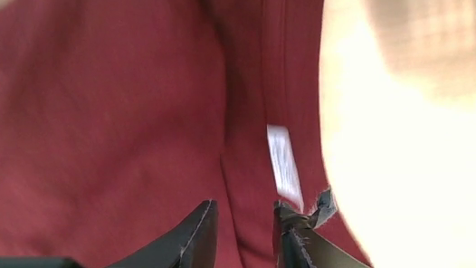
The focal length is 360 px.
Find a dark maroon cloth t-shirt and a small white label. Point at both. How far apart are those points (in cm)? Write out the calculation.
Dark maroon cloth t-shirt: pixel (123, 90), depth ≈ 17.0 cm
Small white label: pixel (278, 134), depth ≈ 17.3 cm
Gap across the image ≈ 7.7 cm
Depth gap = 17.3 - 17.0 = 0.3 cm
Distance = sqrt(gap across the image^2 + depth gap^2) = sqrt(7.7^2 + 0.3^2) = 7.7 cm
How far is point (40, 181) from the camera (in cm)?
18.8
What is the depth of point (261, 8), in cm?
15.2
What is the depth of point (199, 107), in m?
0.173
